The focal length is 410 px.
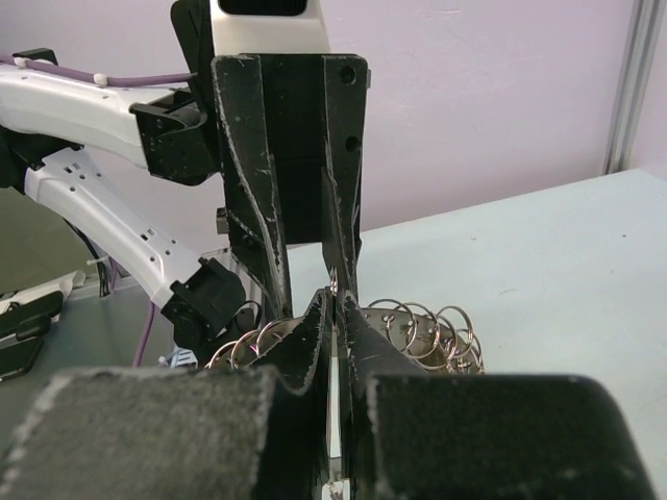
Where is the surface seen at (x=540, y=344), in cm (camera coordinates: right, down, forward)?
(24.1, 10.9, 48.3)

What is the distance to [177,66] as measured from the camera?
2.041 ft

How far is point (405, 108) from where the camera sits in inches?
27.55

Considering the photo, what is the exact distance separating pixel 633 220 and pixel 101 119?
2.405 feet

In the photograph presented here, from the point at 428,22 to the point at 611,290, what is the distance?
0.477m

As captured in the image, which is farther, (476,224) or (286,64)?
(476,224)

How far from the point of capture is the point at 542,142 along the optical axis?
2.515ft

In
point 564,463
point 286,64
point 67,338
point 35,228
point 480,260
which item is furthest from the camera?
point 35,228

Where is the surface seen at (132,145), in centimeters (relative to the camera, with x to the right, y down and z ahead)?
(-17.0, -8.9, 33.5)

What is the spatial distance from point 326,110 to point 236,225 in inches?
2.98

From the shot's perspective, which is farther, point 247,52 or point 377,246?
point 377,246

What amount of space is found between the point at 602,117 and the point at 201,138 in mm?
776

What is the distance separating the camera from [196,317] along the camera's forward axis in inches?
17.85

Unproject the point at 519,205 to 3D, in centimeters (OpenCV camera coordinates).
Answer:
(32.9, -8.6, 73.7)

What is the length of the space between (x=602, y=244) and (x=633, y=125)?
30.1cm

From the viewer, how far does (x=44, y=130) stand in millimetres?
377

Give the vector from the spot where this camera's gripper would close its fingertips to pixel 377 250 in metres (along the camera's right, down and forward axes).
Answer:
(0.069, -0.021, 0.558)

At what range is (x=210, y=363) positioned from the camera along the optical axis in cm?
48.6

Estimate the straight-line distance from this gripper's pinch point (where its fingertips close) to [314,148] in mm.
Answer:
91

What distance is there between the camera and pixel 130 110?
0.319m

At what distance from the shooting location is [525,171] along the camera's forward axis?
79.3 cm

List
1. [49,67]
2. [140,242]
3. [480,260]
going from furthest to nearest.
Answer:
1. [480,260]
2. [140,242]
3. [49,67]

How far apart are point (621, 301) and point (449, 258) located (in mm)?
236

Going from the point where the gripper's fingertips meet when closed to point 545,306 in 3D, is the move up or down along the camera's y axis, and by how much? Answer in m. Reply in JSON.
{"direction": "down", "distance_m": 0.054}

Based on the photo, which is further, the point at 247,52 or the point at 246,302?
the point at 246,302

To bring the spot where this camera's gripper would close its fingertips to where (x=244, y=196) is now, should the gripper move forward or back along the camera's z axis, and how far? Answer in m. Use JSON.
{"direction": "forward", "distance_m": 0.056}

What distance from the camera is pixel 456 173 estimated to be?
0.775 meters
